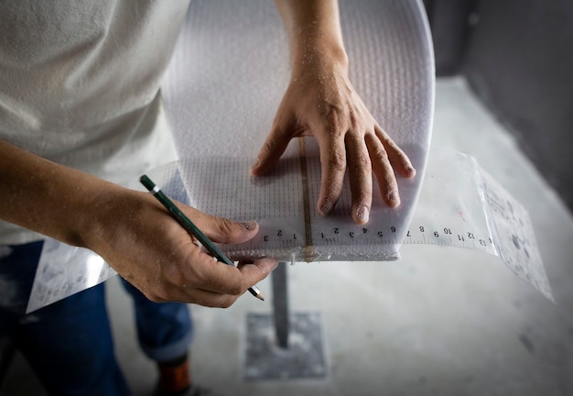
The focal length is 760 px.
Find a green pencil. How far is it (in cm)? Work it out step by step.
Pixel: (191, 227)
Edges: (141, 177), (263, 300)
Size in pixels = √((263 - 141)² + (300 - 177)²) = 173 px
Physical size ≈ 15.8 cm
Depth = focal length × physical size / size in pixels = 760 × 15.8 / 173 = 69.4 cm
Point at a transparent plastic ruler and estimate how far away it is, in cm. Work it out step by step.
Pixel: (336, 234)
Edges: (47, 245), (526, 212)
Size in pixels = √((526 - 47)² + (245 - 212)²) = 480 px
Physical size ≈ 49.2 cm
Depth = focal length × physical size / size in pixels = 760 × 49.2 / 480 = 77.9 cm
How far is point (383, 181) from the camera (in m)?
0.77
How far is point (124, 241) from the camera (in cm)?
68.4
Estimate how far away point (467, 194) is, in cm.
79.6
